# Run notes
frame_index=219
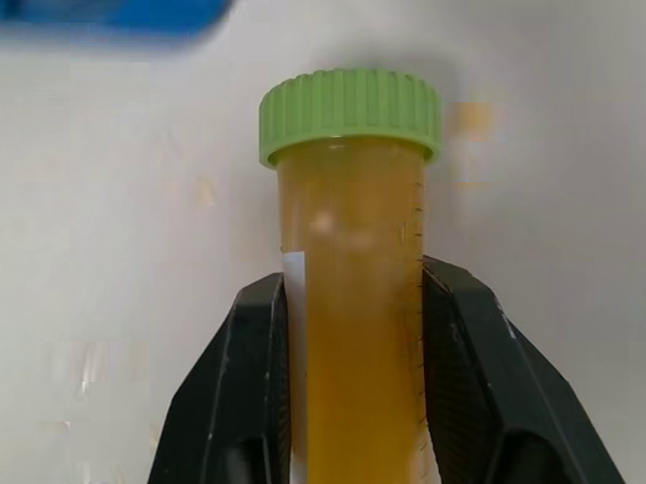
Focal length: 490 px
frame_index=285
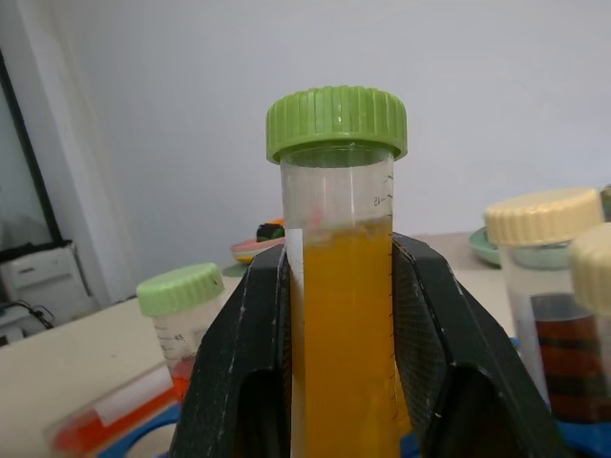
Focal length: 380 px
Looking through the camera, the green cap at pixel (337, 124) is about 7.3 cm away.
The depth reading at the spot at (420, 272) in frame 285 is 7.3 cm.
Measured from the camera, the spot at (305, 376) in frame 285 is 8.1 cm away.
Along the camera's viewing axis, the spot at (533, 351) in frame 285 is 13.4 cm out.
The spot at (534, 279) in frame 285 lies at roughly 12.8 cm from the camera.
